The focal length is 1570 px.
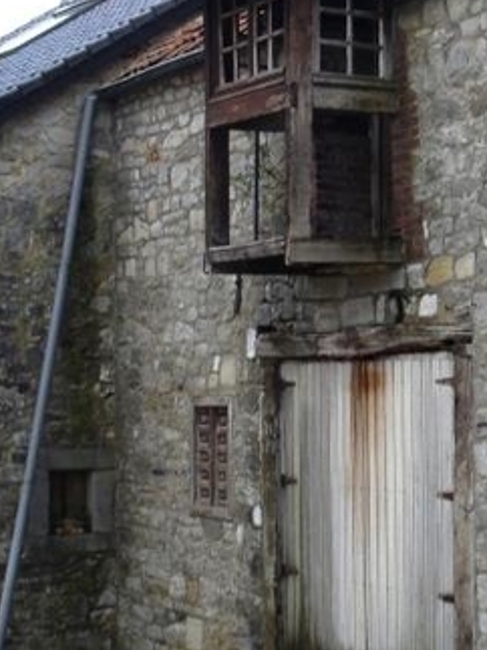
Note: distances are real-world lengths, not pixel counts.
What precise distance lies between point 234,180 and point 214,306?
0.92 meters

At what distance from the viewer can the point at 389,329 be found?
30.0ft

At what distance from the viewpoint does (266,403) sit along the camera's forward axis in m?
10.3

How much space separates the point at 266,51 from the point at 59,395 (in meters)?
3.96

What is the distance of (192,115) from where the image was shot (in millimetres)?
11394

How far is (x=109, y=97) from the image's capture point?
12.4 meters

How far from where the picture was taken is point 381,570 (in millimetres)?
9313

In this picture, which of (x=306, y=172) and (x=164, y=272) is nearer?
(x=306, y=172)

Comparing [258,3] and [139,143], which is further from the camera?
[139,143]

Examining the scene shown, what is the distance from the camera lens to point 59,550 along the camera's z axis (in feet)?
39.7

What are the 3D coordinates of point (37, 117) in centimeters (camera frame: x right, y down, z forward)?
(-162, -162, 1231)

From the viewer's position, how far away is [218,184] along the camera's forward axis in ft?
32.3

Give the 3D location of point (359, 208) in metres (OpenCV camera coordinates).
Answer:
(0.68, -0.69, 9.26)

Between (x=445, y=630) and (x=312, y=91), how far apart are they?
3107 millimetres

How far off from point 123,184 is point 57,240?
0.68m

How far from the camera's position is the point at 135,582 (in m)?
12.1

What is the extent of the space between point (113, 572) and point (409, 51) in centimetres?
518

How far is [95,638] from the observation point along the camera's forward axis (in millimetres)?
12256

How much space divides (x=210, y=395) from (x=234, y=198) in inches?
55.3

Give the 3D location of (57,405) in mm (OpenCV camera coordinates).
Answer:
(-1433, 619, 12164)
